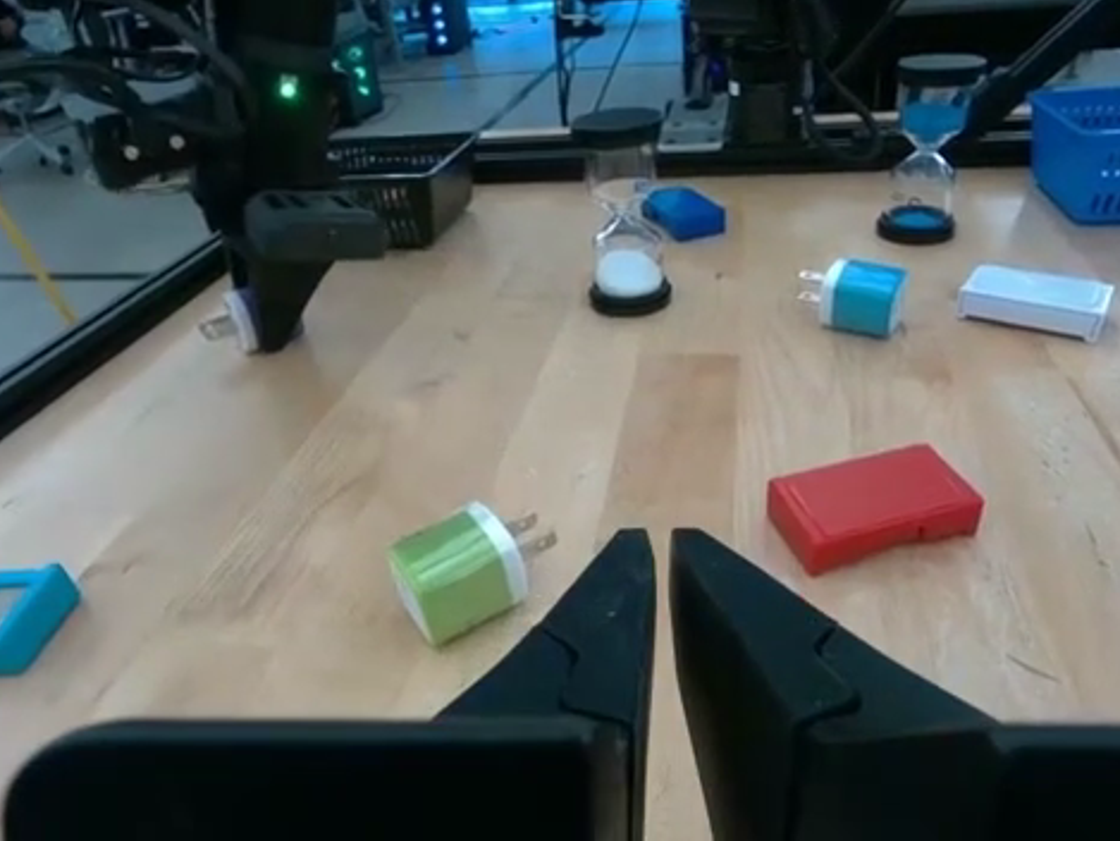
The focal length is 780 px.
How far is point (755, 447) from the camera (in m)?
0.310
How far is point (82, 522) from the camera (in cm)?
31.0
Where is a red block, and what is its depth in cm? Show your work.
Location: (875, 500)
Edge pixels: (779, 531), (966, 481)
Apparent size = sqrt((966 - 779)^2 + (531 - 481)^2) = 194 px
Actual size: about 6.4 cm
Depth = focal length * actual size / apparent size = 780 * 6.4 / 194 = 25.7 cm
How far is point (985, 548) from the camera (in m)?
0.253
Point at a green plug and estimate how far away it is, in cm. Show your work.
Location: (457, 574)
Edge pixels: (451, 516), (501, 613)
Apparent size = sqrt((501 - 451)^2 + (613 - 516)^2) = 109 px
Actual size: about 3.4 cm
Depth = focal length * actual size / apparent size = 780 * 3.4 / 109 = 24.3 cm
